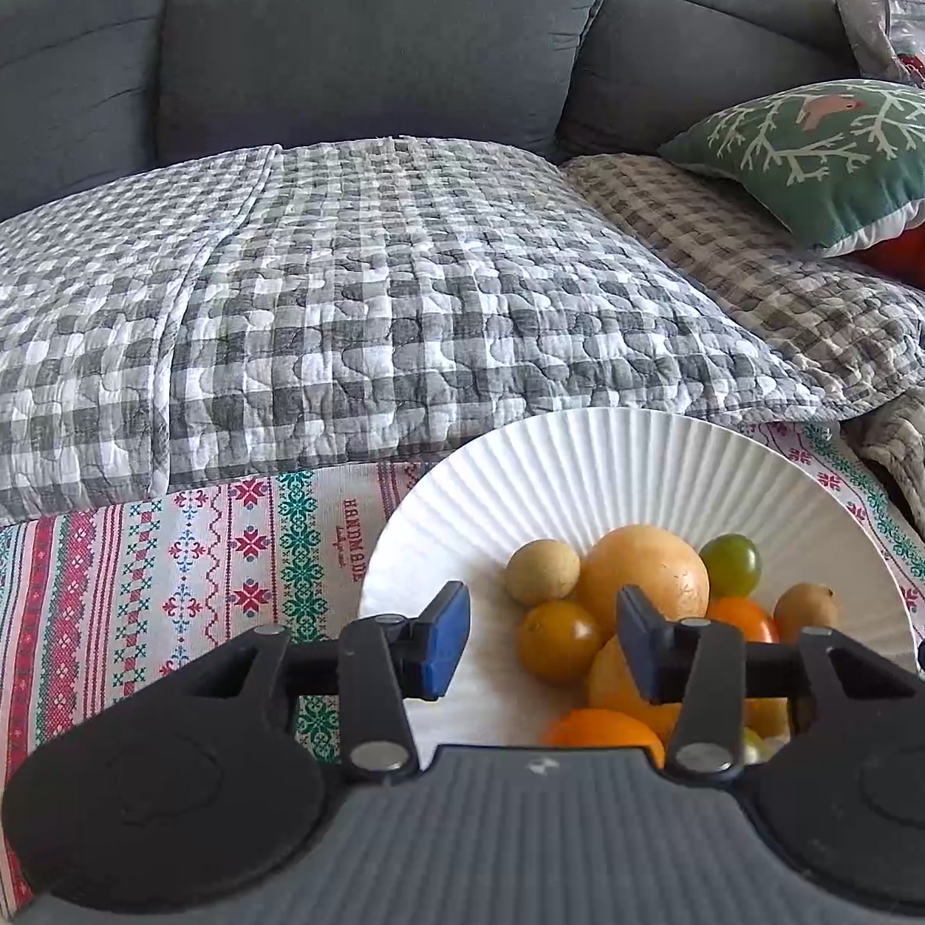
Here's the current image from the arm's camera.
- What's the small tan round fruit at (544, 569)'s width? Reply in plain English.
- The width across the small tan round fruit at (544, 569) works out to 2.9cm.
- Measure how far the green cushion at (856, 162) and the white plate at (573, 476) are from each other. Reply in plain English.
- In the real scene, the green cushion at (856, 162) and the white plate at (573, 476) are separated by 37.1cm, point to point.
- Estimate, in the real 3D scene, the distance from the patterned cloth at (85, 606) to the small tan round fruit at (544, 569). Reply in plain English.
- In the real scene, the patterned cloth at (85, 606) and the small tan round fruit at (544, 569) are separated by 21.0cm, point to point.
